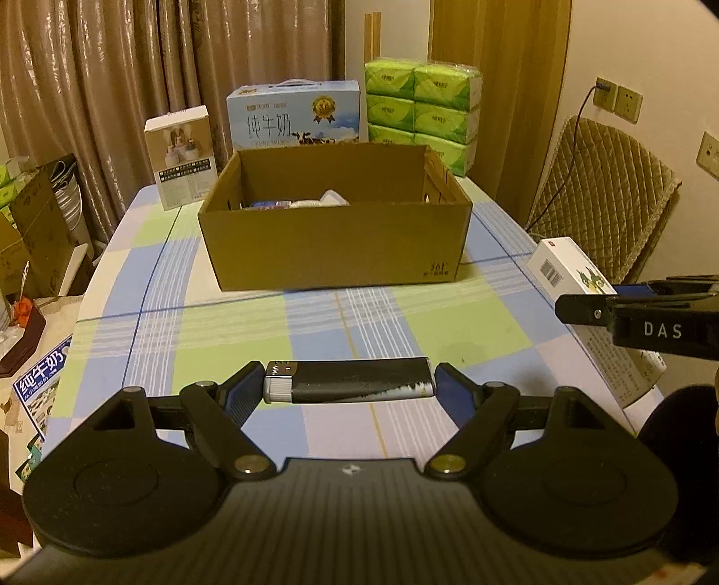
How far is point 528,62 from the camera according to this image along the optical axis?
70.6 cm

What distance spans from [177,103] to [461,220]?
137.5 centimetres

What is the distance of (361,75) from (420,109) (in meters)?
0.611

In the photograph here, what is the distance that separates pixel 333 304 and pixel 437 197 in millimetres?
235

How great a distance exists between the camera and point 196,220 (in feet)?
1.916

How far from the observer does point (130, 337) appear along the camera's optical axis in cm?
38.1

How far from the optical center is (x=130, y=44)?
90.4 cm

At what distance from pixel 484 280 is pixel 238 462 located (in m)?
0.470

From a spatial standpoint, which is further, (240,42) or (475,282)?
(240,42)

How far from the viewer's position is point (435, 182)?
0.494m

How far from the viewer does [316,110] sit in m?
0.598

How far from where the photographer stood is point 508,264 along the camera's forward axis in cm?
50.0

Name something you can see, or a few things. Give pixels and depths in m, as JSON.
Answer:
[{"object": "quilted chair", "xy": [602, 189], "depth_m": 0.703}, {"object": "small white product box", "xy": [182, 155], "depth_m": 0.561}, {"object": "blue milk carton", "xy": [295, 117], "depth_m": 0.606}, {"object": "black lighter", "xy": [348, 380], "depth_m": 0.145}, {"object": "open cardboard box", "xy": [335, 241], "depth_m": 0.400}]

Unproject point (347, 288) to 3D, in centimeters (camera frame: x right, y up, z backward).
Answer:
(-0.6, -0.1, -46.1)

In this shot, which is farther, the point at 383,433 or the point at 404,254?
the point at 404,254

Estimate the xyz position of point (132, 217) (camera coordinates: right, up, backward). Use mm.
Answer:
(-469, 150, -601)

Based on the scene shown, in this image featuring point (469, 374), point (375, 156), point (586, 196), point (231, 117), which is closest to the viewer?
point (469, 374)

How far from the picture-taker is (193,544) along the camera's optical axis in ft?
0.119
